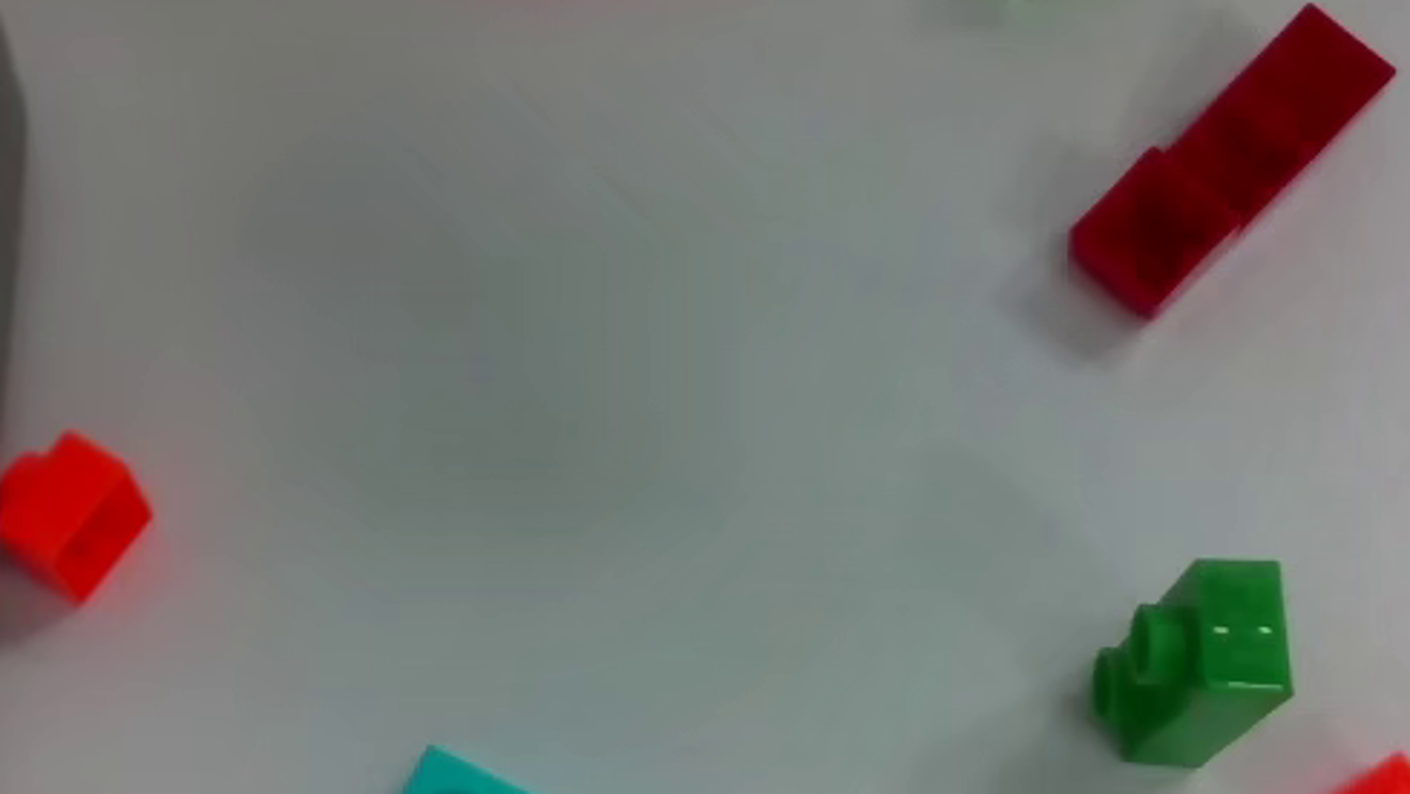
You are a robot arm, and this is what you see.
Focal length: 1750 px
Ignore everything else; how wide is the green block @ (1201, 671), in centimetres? 1.7 centimetres
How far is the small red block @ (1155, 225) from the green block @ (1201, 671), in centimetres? 7.1 centimetres
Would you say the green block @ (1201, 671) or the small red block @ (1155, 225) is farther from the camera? The small red block
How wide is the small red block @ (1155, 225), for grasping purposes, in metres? 0.018 metres
